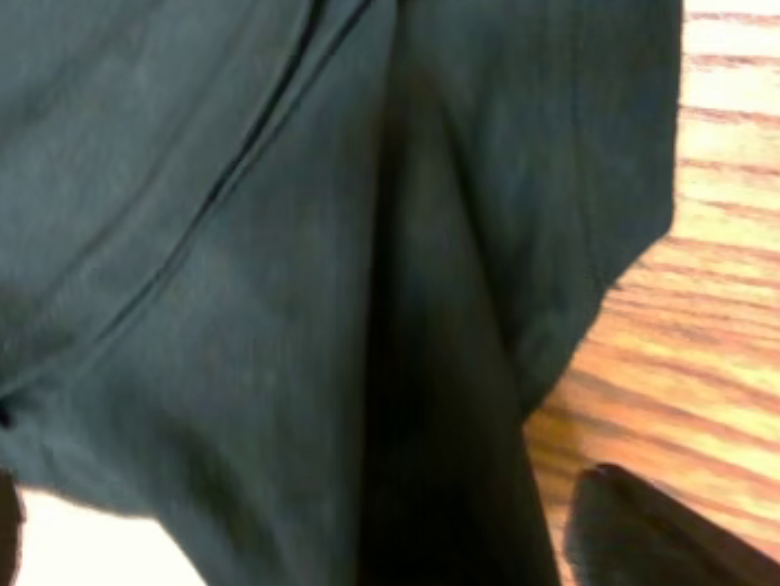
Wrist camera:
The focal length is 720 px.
Q: How far does the hand have to reach forward to get level with the fabric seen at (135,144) in m? A rough figure will do. Digits only.
A: 0.09
Q: Relative to my gripper, is the fabric on the left or the right?
A: left
Q: Figure out if the end effector must move up or down in its own image frame to point at the fabric.
A: up
